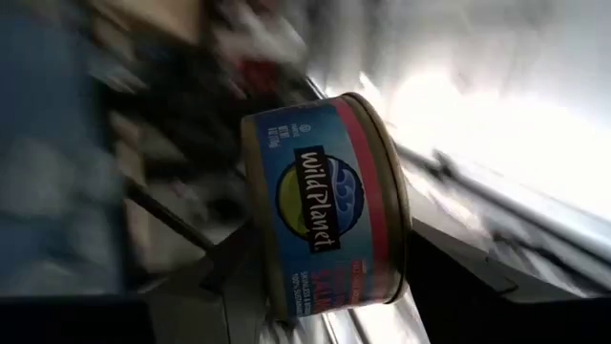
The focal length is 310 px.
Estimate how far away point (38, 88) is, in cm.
36.8
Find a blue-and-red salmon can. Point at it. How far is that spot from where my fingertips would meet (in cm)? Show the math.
Where the fingertips would meet: at (336, 229), depth ~ 11.0 cm
Blue-and-red salmon can: at (326, 177), depth ~ 8.8 cm
Forward = object depth - fingertip depth = 8.8 - 11.0 = -2.2 cm
Right of the fingertips ~ -0.5 cm
Down from the fingertips ~ -1.8 cm
Total distance = sqrt(forward**2 + right**2 + down**2) = sqrt((-2.2)**2 + (-0.5)**2 + (-1.8)**2) = 2.9 cm
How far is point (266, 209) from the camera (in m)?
0.087
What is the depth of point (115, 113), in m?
0.560
